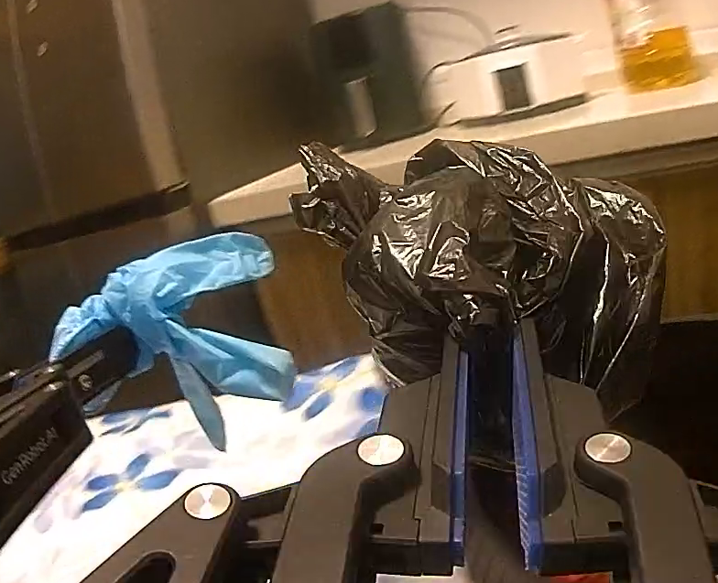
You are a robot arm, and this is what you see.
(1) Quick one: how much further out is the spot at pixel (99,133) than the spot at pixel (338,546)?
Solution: 871 mm
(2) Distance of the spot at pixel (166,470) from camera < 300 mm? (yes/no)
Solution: no
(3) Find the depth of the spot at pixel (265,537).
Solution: 78 mm
